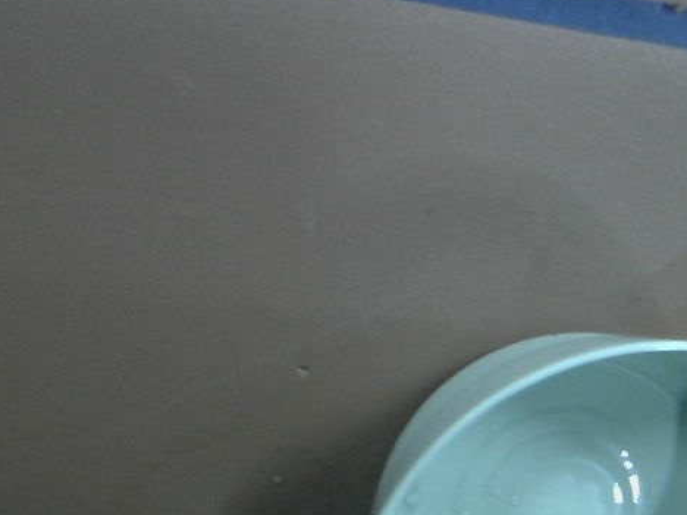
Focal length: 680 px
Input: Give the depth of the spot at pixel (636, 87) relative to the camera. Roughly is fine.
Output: ~6 inches
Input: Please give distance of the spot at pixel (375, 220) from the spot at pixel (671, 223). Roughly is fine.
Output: ~3 inches
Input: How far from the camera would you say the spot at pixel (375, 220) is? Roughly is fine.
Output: ~6 inches
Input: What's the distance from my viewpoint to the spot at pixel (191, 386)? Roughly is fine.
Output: ~7 inches
